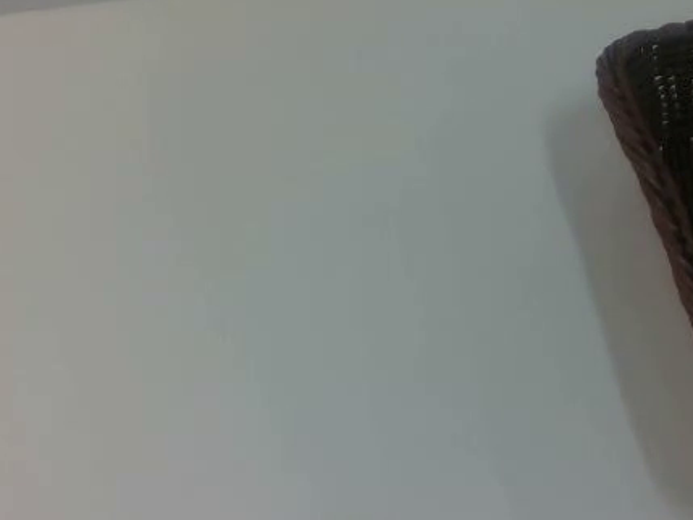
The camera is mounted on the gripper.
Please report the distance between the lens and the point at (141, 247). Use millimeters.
571 millimeters.
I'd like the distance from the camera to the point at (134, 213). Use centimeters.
59.1 centimeters.
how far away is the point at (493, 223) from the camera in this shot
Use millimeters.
555 millimeters.
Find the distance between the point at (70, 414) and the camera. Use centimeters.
49.5 centimeters.
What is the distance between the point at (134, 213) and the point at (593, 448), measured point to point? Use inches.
11.8 inches.
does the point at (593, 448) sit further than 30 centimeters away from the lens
Yes.
